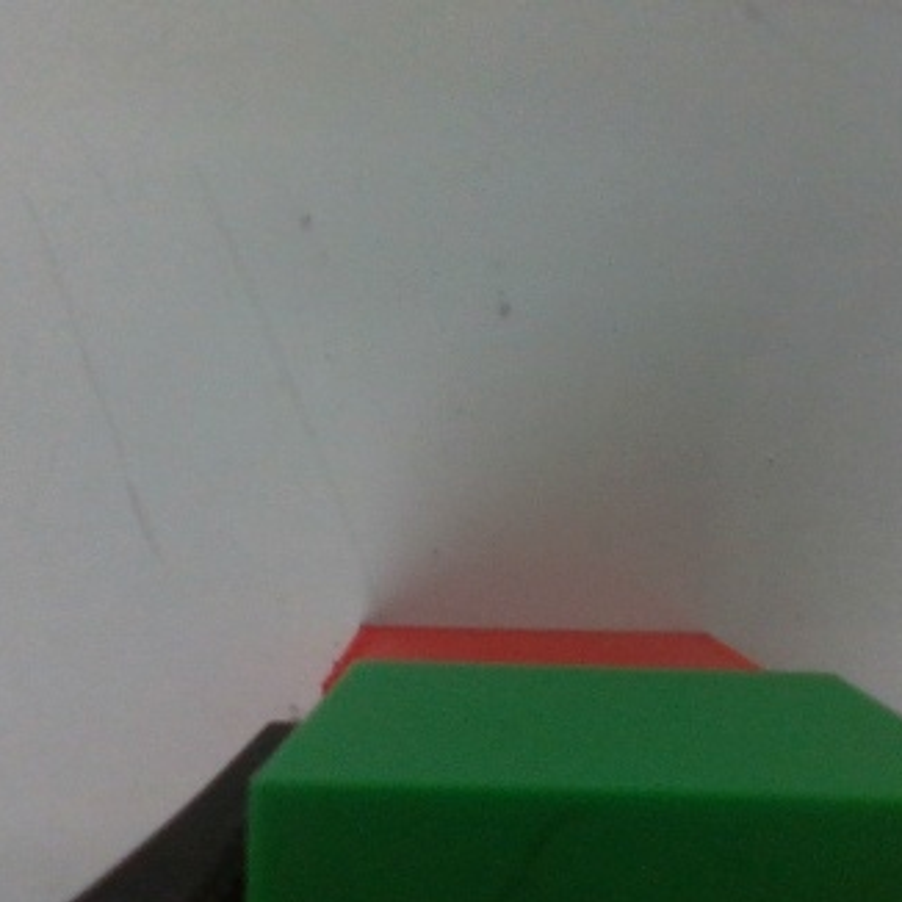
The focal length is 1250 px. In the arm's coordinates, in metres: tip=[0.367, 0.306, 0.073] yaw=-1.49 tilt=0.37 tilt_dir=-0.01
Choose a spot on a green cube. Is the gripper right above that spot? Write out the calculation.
Green cube: at (540, 831)
Spot straight below the gripper: (595, 829)
Error right in the picture ~ -0.006 m
Error up in the picture ~ 0.010 m
Picture right, in the arm's axes = (cos(yaw), sin(yaw)) = (cos(-1.49), sin(-1.49)) = (0.081, -0.997)
Picture up, in the arm's axes = (-sin(yaw), cos(yaw)) = (0.997, 0.081)
Move = error right * picture right + error up * picture up = -0.006 * (0.081, -0.997) + 0.010 * (0.997, 0.081) = (0.009, 0.007) m
New position = tip + move = (0.367, 0.306) + (0.009, 0.007) = (0.376, 0.313) m
Length of the move = sqrt(0.009**2 + 0.007**2) = 0.011 m
Lined up (within 0.02 m)? 0.011 < 0.02, so yes
